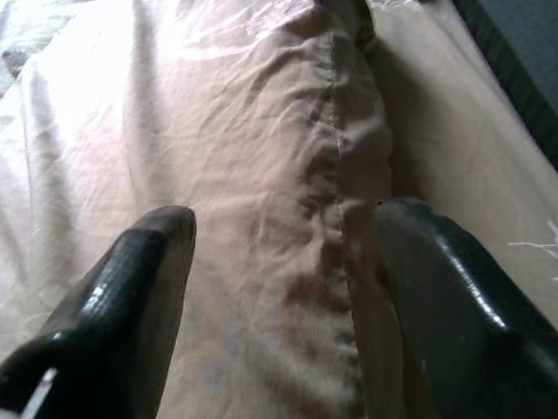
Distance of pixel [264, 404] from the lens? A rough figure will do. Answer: approximately 5 inches
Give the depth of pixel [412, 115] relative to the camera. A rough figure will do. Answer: approximately 14 inches
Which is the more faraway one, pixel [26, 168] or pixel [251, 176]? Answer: pixel [26, 168]
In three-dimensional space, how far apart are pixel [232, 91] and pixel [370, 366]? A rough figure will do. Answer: approximately 7 inches
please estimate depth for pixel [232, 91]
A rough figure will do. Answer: approximately 9 inches
